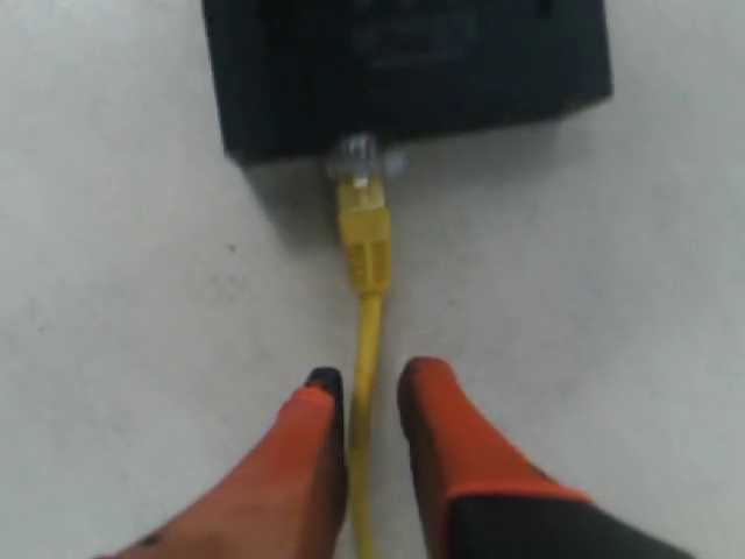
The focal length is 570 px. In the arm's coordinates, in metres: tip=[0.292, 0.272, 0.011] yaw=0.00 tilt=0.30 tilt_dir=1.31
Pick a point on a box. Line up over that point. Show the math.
Box: at (408, 70)
Going straight down, the gripper lands at: (370, 391)
Error right in the picture ≈ 0.005 m
Error up in the picture ≈ 0.072 m
Picture right, in the arm's axes = (cos(yaw), sin(yaw)) = (cos(0.00), sin(0.00)) = (1.000, 0.000)
Picture up, in the arm's axes = (-sin(yaw), cos(yaw)) = (0.000, 1.000)
Move = error right × picture right + error up × picture up = 0.005 × (1.000, 0.000) + 0.072 × (0.000, 1.000) = (0.005, 0.072) m
New position = tip + move = (0.292, 0.272) + (0.005, 0.072) = (0.297, 0.344) m
Distance to move = √(0.005² + 0.072²) = 0.072 m
Lined up before moving (within 0.02 m)? 0.072 ≥ 0.02, so no
